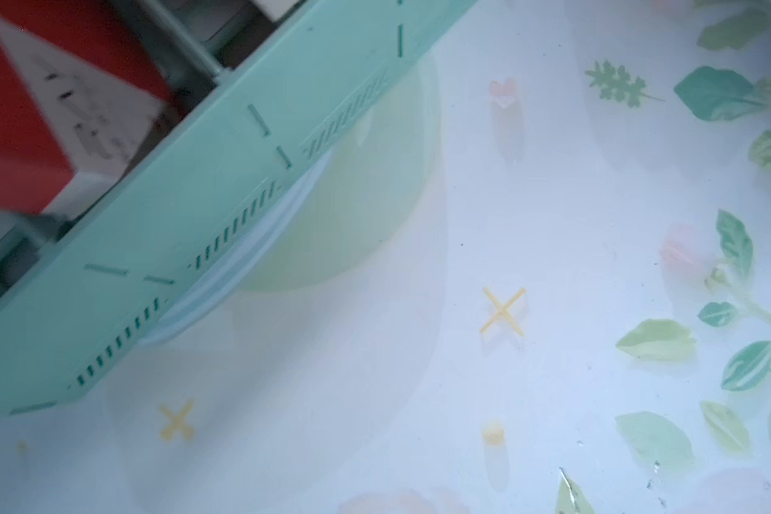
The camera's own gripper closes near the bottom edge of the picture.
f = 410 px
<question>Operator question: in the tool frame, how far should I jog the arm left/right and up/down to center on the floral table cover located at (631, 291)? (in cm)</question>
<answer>It's 11.5 cm to the right and 2.1 cm down in the gripper's frame.</answer>
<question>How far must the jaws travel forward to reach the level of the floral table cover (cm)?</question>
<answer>Looks like 13.6 cm.</answer>
